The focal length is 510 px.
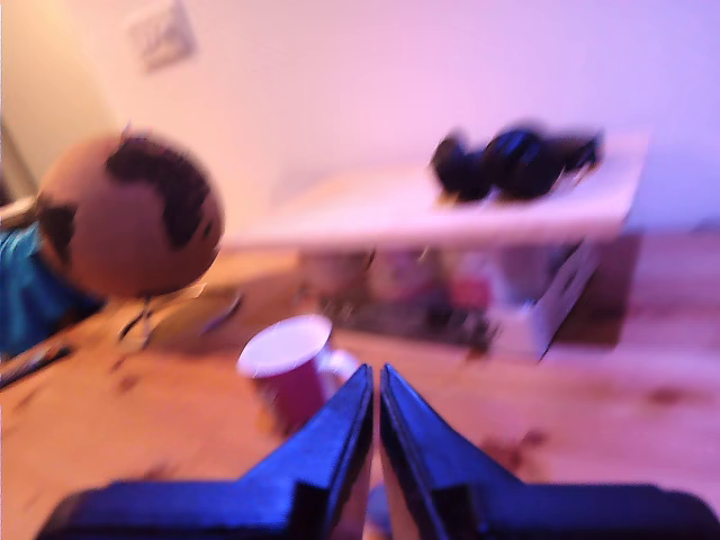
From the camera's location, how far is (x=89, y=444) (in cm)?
55.6

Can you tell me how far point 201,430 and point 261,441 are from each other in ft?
0.270

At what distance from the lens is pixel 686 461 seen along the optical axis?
0.341m

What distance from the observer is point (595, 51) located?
0.625 metres

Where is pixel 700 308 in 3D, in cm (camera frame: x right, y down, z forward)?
(32.1, 3.7, 49.5)

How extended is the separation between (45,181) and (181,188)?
16.7 cm

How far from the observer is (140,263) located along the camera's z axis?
0.683 m

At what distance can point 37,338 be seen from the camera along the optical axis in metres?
0.933

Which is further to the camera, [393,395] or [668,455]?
[668,455]

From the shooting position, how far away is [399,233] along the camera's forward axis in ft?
1.636

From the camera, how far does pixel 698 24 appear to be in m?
0.565

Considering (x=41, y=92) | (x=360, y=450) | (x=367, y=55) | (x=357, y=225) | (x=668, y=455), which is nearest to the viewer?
(x=360, y=450)

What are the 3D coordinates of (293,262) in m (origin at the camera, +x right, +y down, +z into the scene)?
(-0.135, -0.013, 0.939)

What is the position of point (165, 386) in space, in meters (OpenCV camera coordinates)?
(-0.246, 0.143, 0.630)

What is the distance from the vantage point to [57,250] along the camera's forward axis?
0.670 metres

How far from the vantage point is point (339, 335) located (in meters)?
0.628

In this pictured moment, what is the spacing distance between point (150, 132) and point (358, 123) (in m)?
0.511

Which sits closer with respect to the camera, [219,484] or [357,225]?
[219,484]

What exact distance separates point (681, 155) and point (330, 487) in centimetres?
70.3

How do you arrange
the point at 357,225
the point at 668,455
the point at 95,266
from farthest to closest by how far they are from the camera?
the point at 95,266
the point at 357,225
the point at 668,455

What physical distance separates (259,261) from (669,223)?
2.263 ft

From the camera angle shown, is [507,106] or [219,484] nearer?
[219,484]

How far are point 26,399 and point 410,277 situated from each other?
566mm
